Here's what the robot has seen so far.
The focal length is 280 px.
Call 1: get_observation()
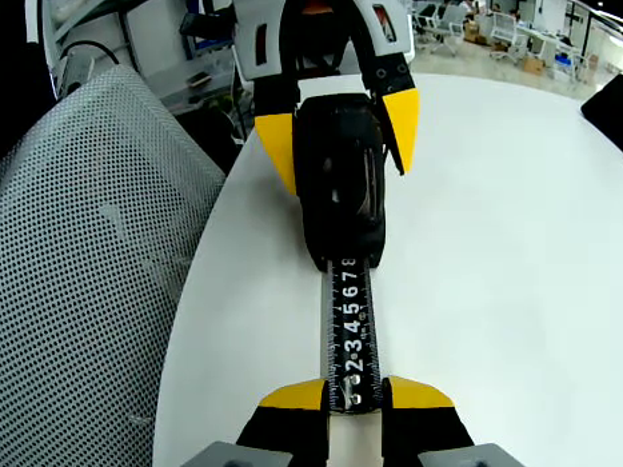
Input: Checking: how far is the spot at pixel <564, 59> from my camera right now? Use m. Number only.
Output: 2.329
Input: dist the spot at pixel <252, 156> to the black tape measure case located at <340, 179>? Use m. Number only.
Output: 0.165
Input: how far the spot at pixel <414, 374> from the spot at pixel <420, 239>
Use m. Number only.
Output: 0.086
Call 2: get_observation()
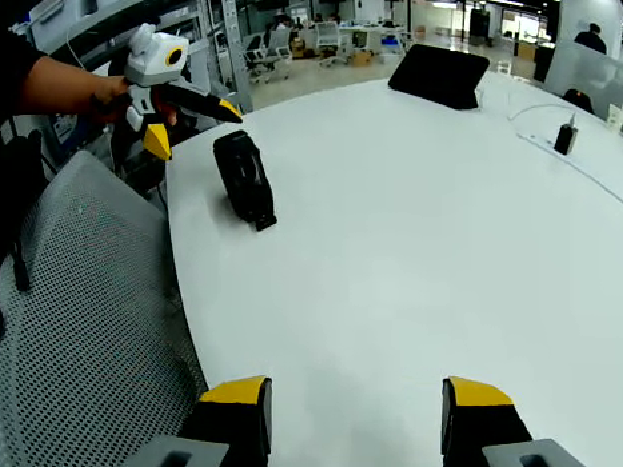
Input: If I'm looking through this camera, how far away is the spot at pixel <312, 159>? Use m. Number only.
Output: 0.376
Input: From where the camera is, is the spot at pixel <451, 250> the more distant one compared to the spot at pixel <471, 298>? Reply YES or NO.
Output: YES.
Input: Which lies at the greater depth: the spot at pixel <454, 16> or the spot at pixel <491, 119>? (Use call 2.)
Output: spot at pixel <454, 16>
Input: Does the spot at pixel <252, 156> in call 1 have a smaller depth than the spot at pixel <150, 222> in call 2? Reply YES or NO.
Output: YES.
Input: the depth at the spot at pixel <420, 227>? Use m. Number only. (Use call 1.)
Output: 0.177
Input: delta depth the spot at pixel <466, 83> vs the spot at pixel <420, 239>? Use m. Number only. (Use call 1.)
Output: 0.195
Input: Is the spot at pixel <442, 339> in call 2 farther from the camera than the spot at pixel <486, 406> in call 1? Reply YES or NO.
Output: YES.
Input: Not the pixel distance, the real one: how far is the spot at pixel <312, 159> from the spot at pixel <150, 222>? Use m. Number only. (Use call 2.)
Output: 0.239
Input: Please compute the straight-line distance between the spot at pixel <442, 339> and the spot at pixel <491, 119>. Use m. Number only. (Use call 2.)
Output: 0.451
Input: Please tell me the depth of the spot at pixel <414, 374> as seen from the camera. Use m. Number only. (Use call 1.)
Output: 0.119
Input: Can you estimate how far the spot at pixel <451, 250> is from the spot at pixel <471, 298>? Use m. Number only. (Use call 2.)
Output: 0.053
